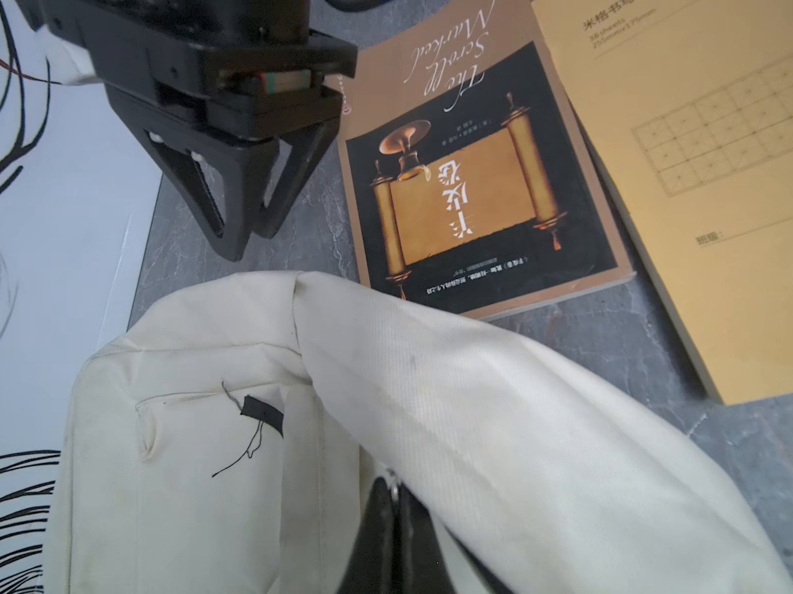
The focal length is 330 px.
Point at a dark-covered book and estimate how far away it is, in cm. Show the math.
Position in the image: (484, 229)
Edges: (349, 211), (576, 126)
Span in pixels = sqrt((576 - 349)**2 + (211 - 126)**2) = 242 px
True span ~ 14.8 cm
Depth = focal length * true span / span in pixels = 330 * 14.8 / 242 = 20.2 cm
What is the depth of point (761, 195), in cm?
15.3
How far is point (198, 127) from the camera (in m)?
0.12
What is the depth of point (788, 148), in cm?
15.2
